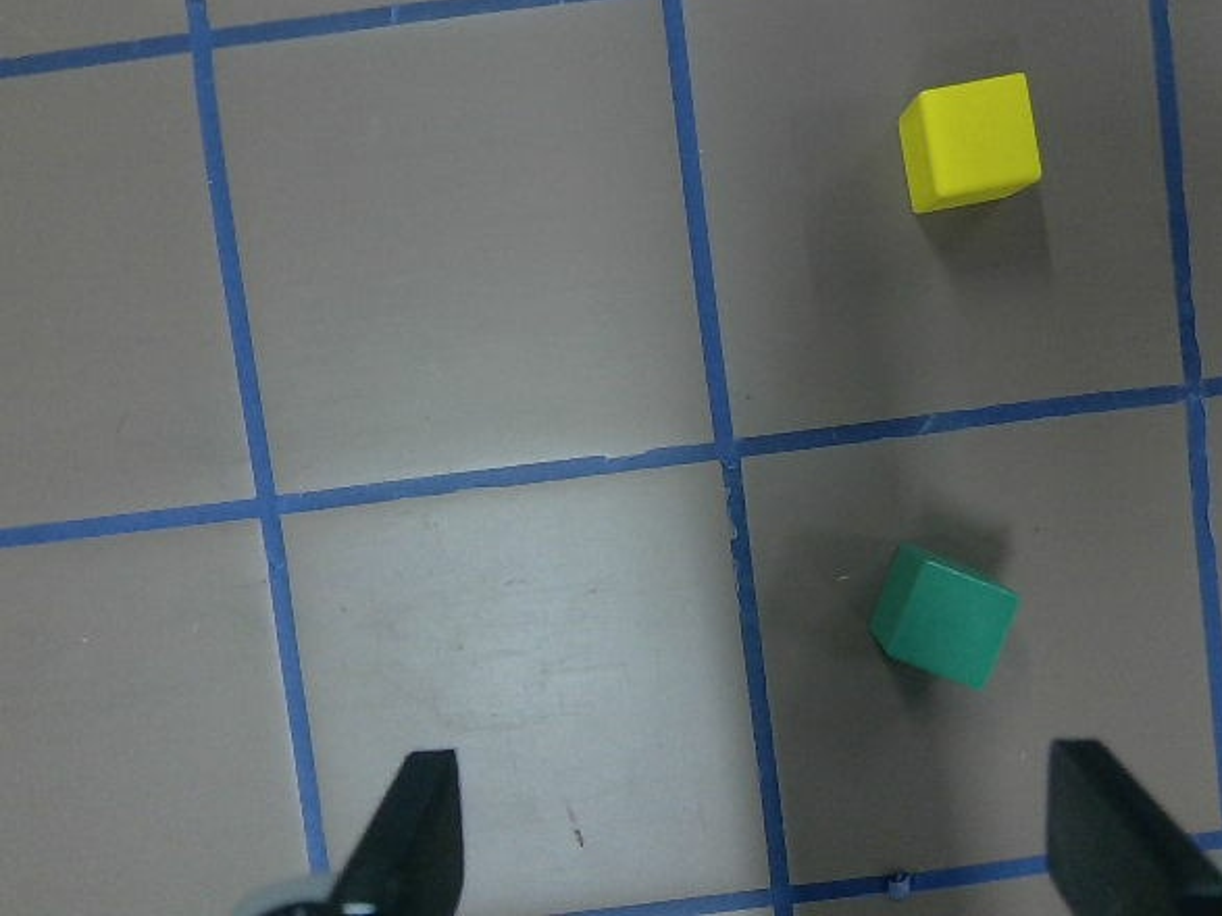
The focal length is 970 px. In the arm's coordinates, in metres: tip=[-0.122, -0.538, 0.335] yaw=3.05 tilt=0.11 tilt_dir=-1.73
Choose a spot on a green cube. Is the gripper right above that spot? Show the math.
Green cube: at (944, 619)
Going straight down, the gripper lands at: (697, 528)
Error right in the picture ≈ 0.113 m
Error up in the picture ≈ -0.039 m
Picture right, in the arm's axes = (cos(yaw), sin(yaw)) = (cos(3.05), sin(3.05)) = (-0.996, 0.091)
Picture up, in the arm's axes = (-sin(yaw), cos(yaw)) = (-0.091, -0.996)
Move = error right × picture right + error up × picture up = 0.113 × (-0.996, 0.091) + (-0.039) × (-0.091, -0.996) = (-0.109, 0.049) m
Target = tip + move = (-0.122, -0.538) + (-0.109, 0.049) = (-0.231, -0.489) m
Length of the move = √((-0.109)² + 0.049²) = 0.120 m
Lined up (within 0.02 m)? 0.120 ≥ 0.02, so no
